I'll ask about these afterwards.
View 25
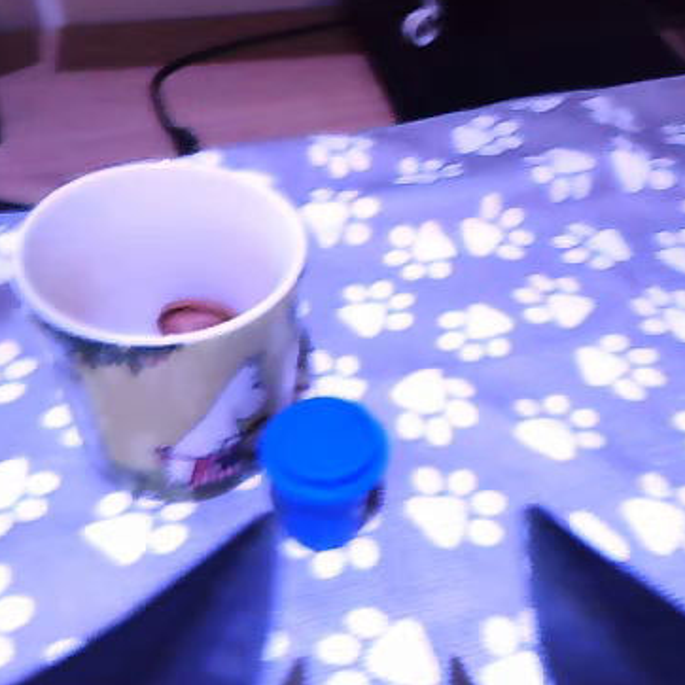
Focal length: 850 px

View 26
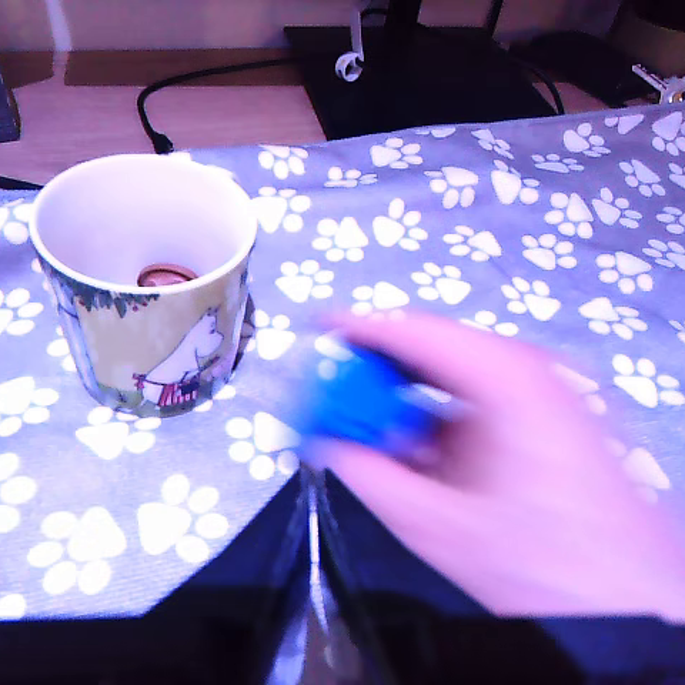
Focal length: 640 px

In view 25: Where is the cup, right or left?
left
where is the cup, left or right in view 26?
left
